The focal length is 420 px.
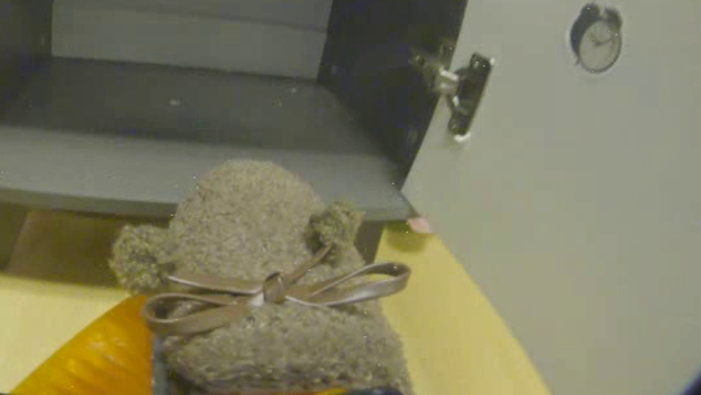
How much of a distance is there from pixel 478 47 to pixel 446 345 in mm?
299

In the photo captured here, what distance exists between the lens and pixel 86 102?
310 millimetres

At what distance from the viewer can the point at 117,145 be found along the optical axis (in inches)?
10.85

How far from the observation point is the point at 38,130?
0.254 m

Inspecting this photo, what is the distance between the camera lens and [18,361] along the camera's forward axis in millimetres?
215

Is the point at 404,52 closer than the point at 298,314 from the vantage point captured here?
No

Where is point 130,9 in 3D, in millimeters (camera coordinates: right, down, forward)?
(-236, -244, 381)

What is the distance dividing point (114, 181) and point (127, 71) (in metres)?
0.229

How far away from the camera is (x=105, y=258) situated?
1.130ft

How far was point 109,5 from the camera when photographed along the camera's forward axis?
0.367m

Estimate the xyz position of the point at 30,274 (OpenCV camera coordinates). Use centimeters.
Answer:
(-26.6, 9.3, 28.8)

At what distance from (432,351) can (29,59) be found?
20.26 inches

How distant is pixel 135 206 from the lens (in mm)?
239

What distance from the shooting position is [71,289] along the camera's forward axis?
29.6cm

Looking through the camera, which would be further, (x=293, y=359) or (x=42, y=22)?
(x=42, y=22)

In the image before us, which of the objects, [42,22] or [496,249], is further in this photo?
[42,22]

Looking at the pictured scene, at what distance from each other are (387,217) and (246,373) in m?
0.240

